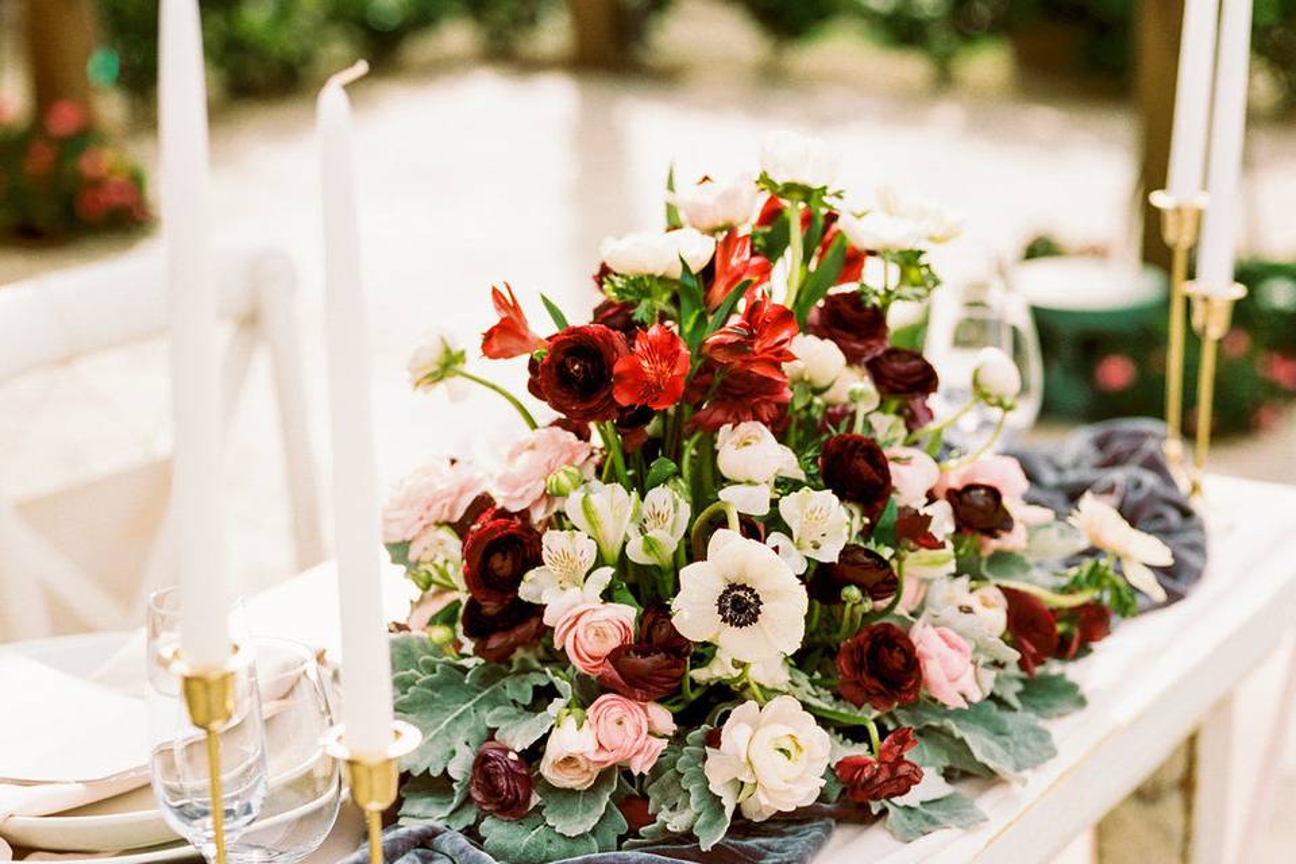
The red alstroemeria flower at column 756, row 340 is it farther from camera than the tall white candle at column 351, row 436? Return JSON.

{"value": true}

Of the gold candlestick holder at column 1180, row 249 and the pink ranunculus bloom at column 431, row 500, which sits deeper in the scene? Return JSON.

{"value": "gold candlestick holder"}

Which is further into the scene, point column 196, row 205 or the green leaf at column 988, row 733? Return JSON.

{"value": "green leaf at column 988, row 733"}

